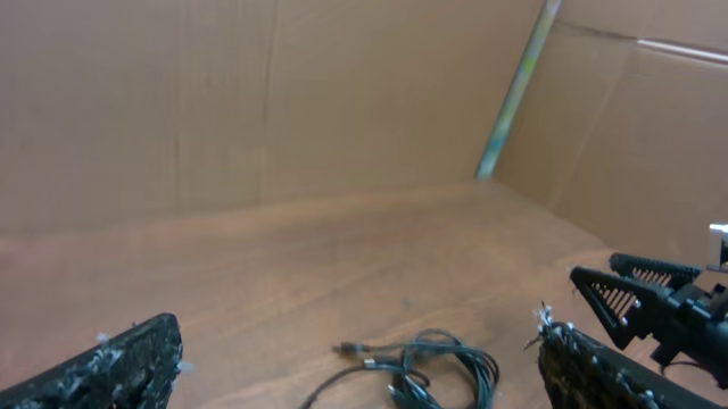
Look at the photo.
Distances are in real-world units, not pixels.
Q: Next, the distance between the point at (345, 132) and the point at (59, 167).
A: 0.482 m
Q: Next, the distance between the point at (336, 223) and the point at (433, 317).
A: 0.277 m
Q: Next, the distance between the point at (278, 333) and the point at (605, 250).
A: 0.791 m
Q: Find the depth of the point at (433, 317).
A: 0.557 m
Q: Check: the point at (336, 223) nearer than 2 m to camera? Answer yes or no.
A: yes
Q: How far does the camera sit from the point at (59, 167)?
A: 0.526 m
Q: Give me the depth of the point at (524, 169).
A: 1.067 m
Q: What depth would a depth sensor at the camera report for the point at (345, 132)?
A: 0.779 m
